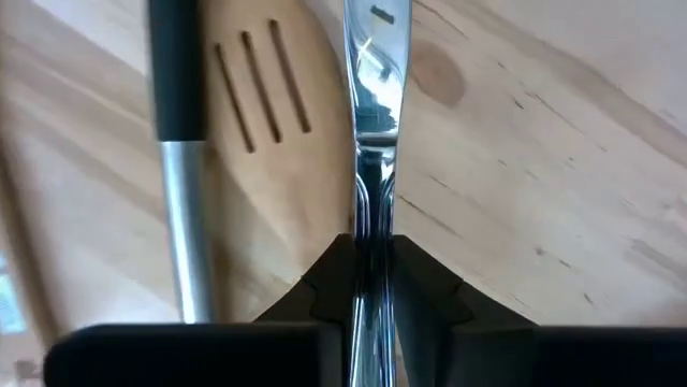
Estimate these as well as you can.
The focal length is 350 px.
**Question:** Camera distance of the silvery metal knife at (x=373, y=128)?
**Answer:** The distance from the camera to the silvery metal knife at (x=373, y=128) is 3.7 in.

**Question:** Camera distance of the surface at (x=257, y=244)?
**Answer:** The distance from the camera to the surface at (x=257, y=244) is 6.2 in.

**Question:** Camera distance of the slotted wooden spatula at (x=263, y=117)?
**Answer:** The distance from the camera to the slotted wooden spatula at (x=263, y=117) is 5.4 in.

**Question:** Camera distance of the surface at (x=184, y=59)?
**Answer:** The distance from the camera to the surface at (x=184, y=59) is 5.2 in.

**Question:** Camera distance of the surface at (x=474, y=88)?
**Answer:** The distance from the camera to the surface at (x=474, y=88) is 5.3 in.

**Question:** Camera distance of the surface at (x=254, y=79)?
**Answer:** The distance from the camera to the surface at (x=254, y=79) is 5.3 in.

